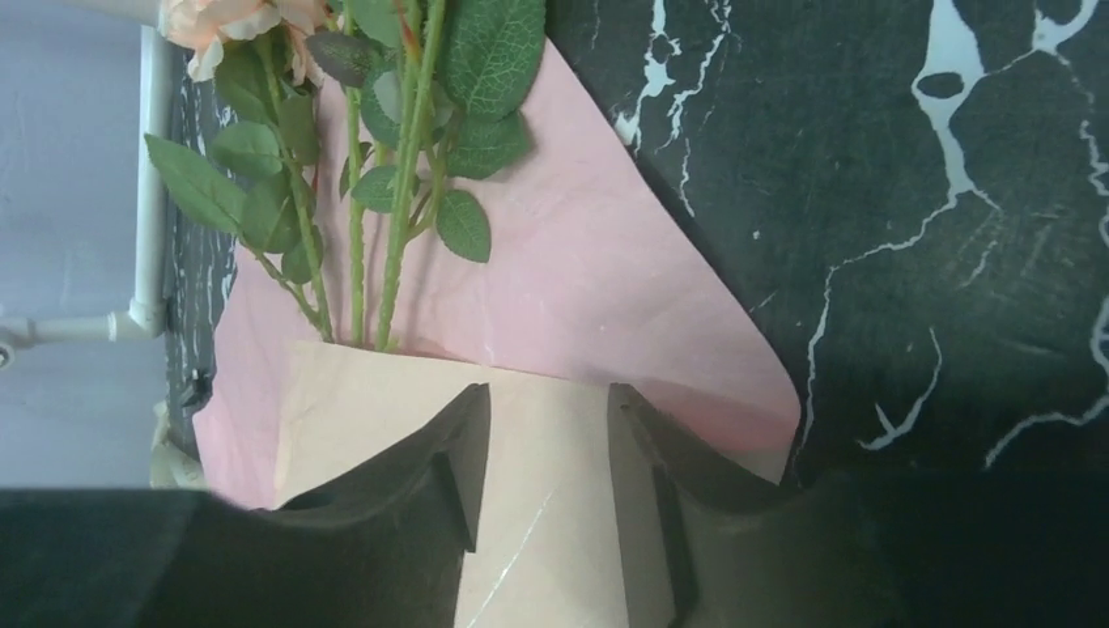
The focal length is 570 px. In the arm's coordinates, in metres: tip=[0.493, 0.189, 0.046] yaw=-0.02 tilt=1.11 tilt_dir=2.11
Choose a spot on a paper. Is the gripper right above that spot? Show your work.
Paper: pixel (594, 304)
Where the gripper would land: (608, 383)
Offset right in the picture ≈ -0.003 m
Offset up in the picture ≈ 0.024 m
Picture right, in the arm's axes = (cos(yaw), sin(yaw)) = (cos(-0.02), sin(-0.02)) = (1.000, -0.020)
Picture up, in the arm's axes = (-sin(yaw), cos(yaw)) = (0.020, 1.000)
Move = offset right * picture right + offset up * picture up = -0.003 * (1.000, -0.020) + 0.024 * (0.020, 1.000) = (-0.003, 0.024) m
Goal = tip + move = (0.493, 0.189) + (-0.003, 0.024) = (0.490, 0.213) m
Length of the move = sqrt((-0.003)^2 + 0.024^2) = 0.024 m
Lined up (within 0.02 m)? 0.024 >= 0.02, so no
